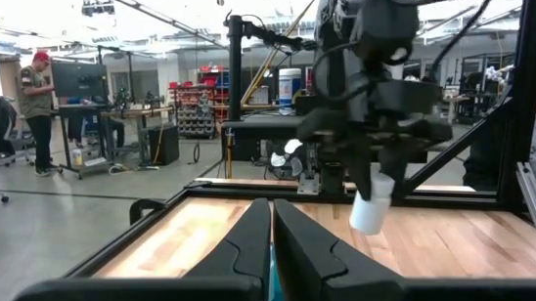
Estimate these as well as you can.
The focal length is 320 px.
Query: How far must the end effector move forward until its tips are level with the bottle located at (375, 214)?
Result: 21.0 cm.
Query: Self-check: in my camera frame, up or down to aim at the bottle located at (375, 214)?
Result: Down.
Query: how far is the bottle located at (375, 214) off the gripper centerline, left or right?
Result: 13.5 cm right.
